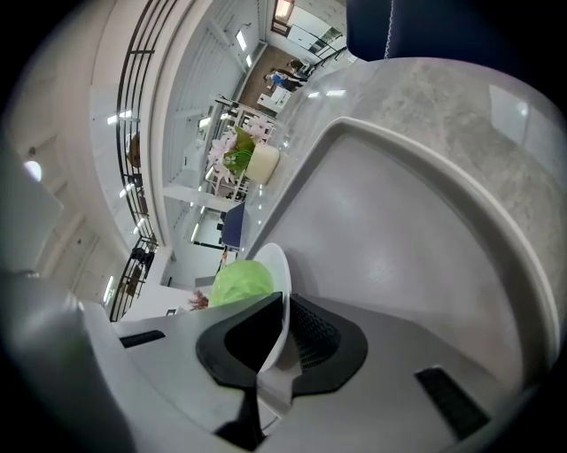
> Say the depth of the point at [358, 264]. Reply in plain English.
From the lens, the point at [358, 264] is about 10.2 centimeters away.
> Say the depth of the point at [322, 234]. Reply in plain English.
From the lens, the point at [322, 234] is about 14.6 centimeters away.
> Say the depth of the point at [170, 163]. Reply in plain English.
From the lens, the point at [170, 163] is about 239.1 centimeters away.
> Say the depth of the point at [260, 174]. Reply in plain English.
From the lens, the point at [260, 174] is about 40.3 centimeters away.
> Say the depth of the point at [379, 236]. Reply in plain English.
From the lens, the point at [379, 236] is about 9.1 centimeters away.
